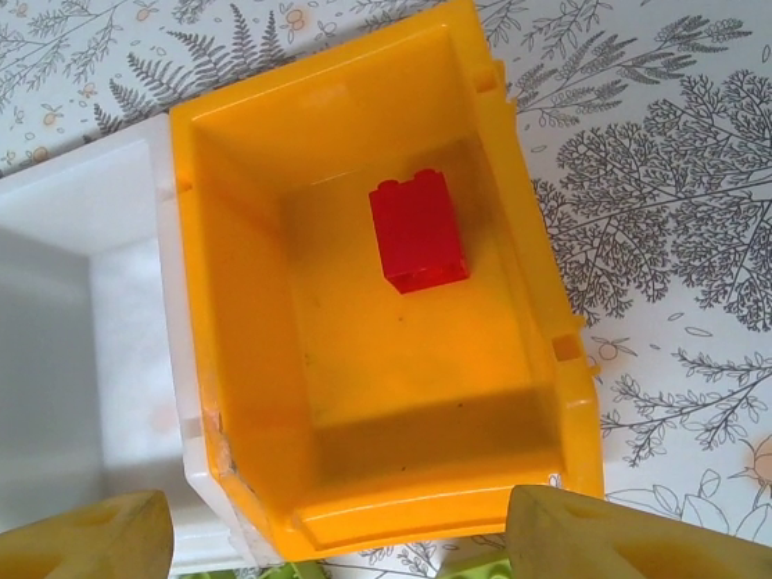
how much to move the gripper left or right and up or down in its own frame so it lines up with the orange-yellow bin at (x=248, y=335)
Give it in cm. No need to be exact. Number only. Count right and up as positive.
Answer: -3, -3
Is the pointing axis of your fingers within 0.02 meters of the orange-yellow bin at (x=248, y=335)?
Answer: Nope
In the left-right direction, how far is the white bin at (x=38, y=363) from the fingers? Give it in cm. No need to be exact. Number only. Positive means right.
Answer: -14
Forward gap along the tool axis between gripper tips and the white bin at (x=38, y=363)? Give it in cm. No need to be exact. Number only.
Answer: 16
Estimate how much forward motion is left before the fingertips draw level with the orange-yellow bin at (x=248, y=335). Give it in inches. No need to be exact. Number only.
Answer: 5
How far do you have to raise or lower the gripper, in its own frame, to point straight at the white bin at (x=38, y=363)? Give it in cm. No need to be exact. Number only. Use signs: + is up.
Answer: -6
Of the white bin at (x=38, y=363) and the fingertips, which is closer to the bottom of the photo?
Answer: The fingertips
